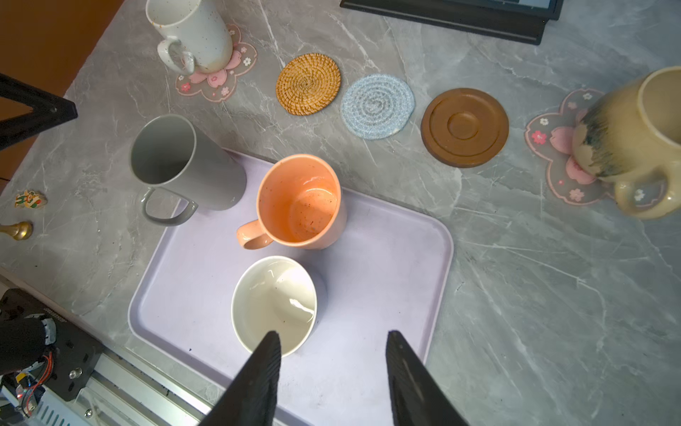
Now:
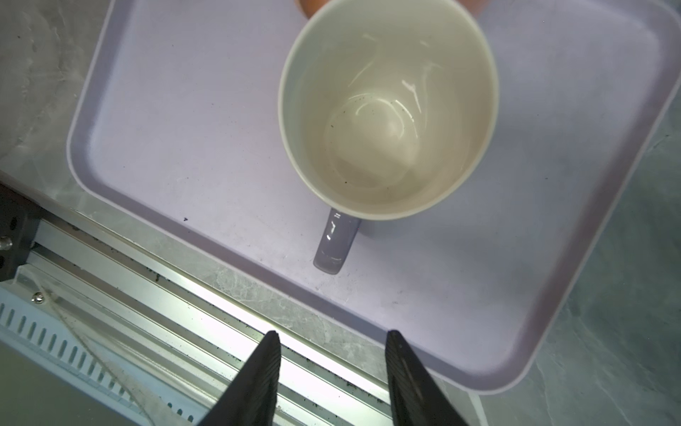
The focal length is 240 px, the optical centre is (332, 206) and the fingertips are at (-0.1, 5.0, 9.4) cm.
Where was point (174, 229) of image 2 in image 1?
[182, 357]
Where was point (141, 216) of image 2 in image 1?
[163, 349]
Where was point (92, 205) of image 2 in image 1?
[134, 342]
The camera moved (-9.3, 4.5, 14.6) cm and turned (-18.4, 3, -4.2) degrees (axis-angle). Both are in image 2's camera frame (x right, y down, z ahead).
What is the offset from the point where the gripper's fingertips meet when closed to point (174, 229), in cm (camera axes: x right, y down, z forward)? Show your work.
Same point in image 1: (182, 357)
Lens distortion: small, but non-square pixels can throw off triangulation
Depth ≈ 19.1 cm
Right of the camera = (x − centre x) × depth / focal length = (174 − 332) × 19.1 / 240 = -12.6 cm
Down from the camera = (y − centre y) × depth / focal length = (229 − 206) × 19.1 / 240 = 1.8 cm
Offset = (right, down, depth) − fingertips = (-12.6, 1.8, 19.1) − (-0.1, 5.0, 9.4) = (-12.5, -3.2, 9.7) cm
Between the fingers? no
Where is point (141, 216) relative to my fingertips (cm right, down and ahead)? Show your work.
Same point in image 1: (163, 349)
Lens distortion: small, but non-square pixels can throw off triangulation
Depth ≈ 18.9 cm
Right of the camera = (x − centre x) × depth / focal length = (141 − 332) × 18.9 / 240 = -15.0 cm
Down from the camera = (y − centre y) × depth / focal length = (216 − 206) × 18.9 / 240 = 0.8 cm
Offset = (right, down, depth) − fingertips = (-15.0, 0.8, 18.9) − (-0.1, 5.0, 9.4) = (-14.9, -4.2, 9.5) cm
Between the fingers? no
